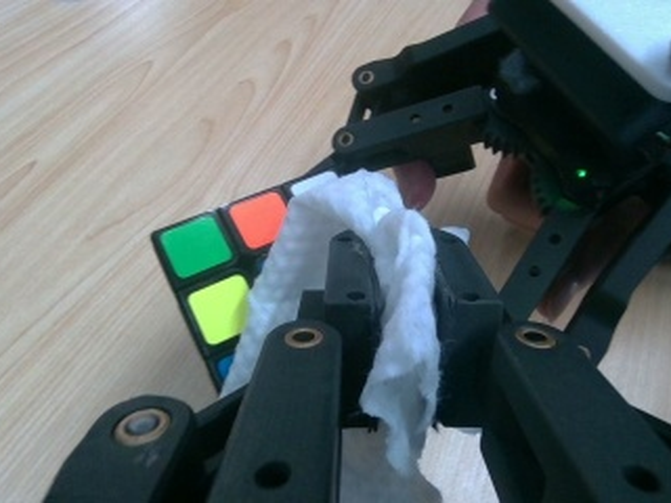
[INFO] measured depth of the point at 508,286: 12 cm
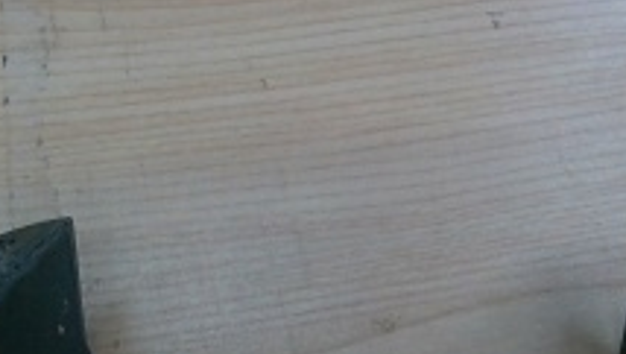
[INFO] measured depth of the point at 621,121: 12 cm
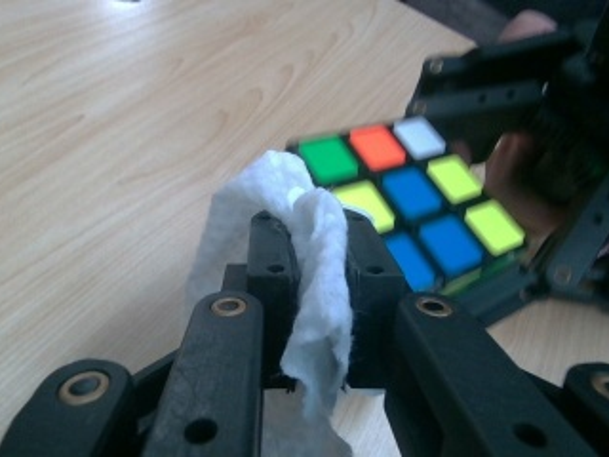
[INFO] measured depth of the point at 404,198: 12 cm
